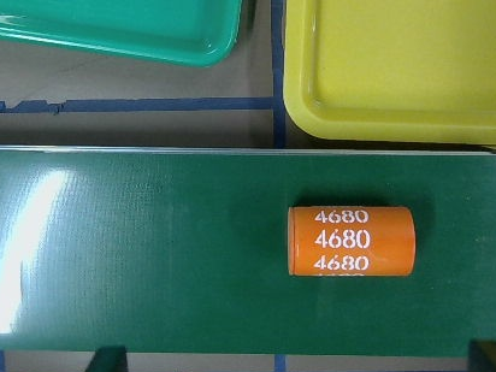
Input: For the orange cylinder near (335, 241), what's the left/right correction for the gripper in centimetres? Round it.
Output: 4 cm right, roughly.
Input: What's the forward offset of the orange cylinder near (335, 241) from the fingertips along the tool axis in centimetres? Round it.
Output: Around 21 cm to go.
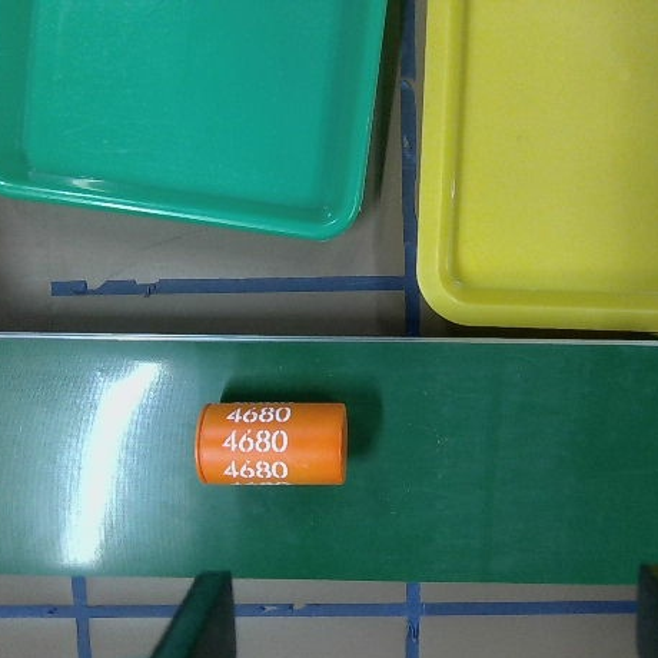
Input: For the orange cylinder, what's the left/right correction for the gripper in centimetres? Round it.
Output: 9 cm left, roughly.
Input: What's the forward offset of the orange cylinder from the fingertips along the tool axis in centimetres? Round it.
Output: Around 20 cm to go.
